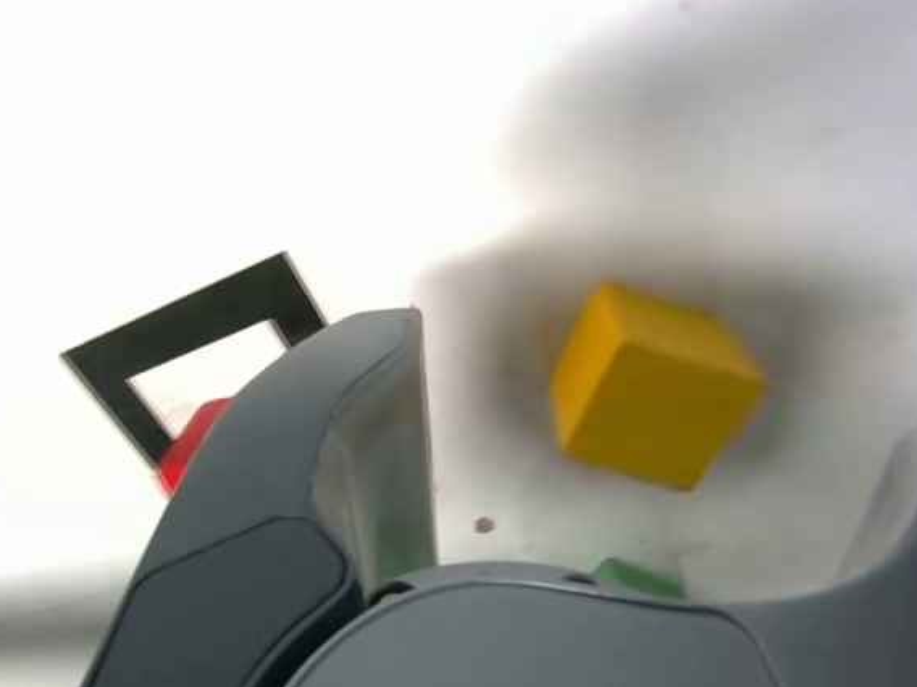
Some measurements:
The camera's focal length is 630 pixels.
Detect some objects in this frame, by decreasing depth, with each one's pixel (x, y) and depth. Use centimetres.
- green block: [620, 571]; 24.8 cm
- black square frame: [272, 289]; 20.4 cm
- red block: [171, 468]; 19.7 cm
- yellow cube: [644, 386]; 16.4 cm

